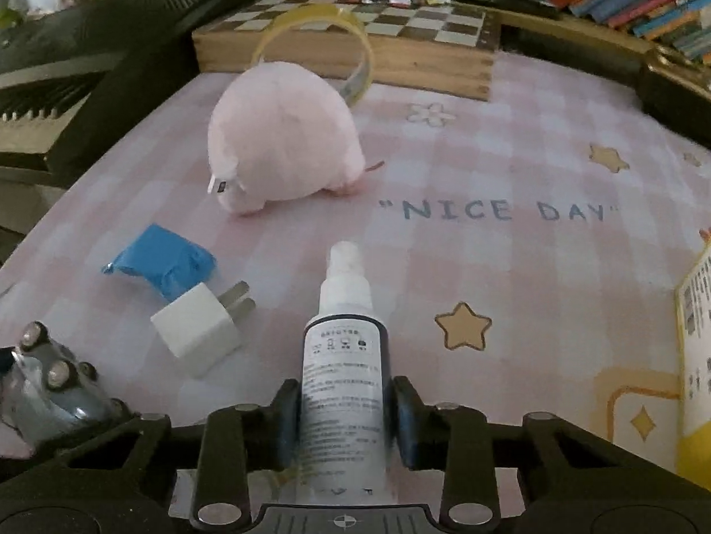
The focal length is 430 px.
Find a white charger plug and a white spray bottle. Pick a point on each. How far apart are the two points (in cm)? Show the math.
White charger plug: at (202, 325), depth ≈ 16.3 cm
White spray bottle: at (343, 377), depth ≈ 12.7 cm
Offset in the image plane ≈ 5.8 cm
Depth offset = 16.3 - 12.7 = 3.6 cm
Straight-line distance = sqrt(offset in the image plane^2 + depth offset^2) = sqrt(5.8^2 + 3.6^2) = 6.8 cm
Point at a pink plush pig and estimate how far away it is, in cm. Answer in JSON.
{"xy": [282, 142], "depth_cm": 19.7}
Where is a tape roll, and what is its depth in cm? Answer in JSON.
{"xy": [317, 38], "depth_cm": 31.8}
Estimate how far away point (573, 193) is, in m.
0.24
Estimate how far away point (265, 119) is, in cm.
19.5
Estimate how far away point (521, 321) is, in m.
0.19
